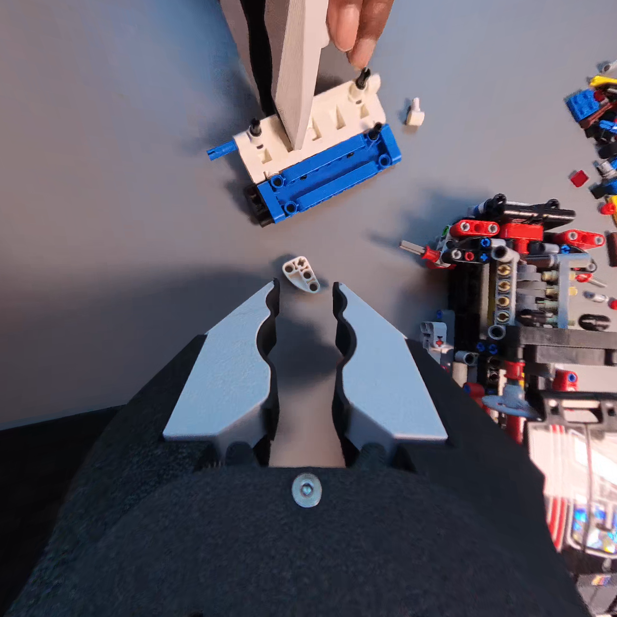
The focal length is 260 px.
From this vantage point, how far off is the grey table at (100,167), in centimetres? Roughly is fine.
Approximately 15 cm.
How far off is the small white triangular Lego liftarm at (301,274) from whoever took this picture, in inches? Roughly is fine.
6 in or so.
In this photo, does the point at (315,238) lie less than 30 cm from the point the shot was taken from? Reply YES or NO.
YES
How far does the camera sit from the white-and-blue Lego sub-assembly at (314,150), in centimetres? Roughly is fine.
The white-and-blue Lego sub-assembly at (314,150) sits about 15 cm away.
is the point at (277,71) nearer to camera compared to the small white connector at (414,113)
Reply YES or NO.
YES
